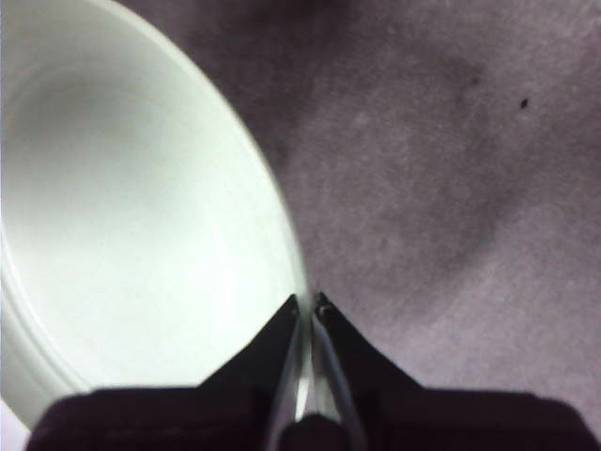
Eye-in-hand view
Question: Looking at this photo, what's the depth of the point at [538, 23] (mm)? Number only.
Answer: 190

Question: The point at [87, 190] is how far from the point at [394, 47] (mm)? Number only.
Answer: 160

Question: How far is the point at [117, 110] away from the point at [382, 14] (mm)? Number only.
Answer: 138

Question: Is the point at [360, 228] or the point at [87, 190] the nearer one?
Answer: point at [87, 190]

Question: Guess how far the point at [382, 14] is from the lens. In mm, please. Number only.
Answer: 216

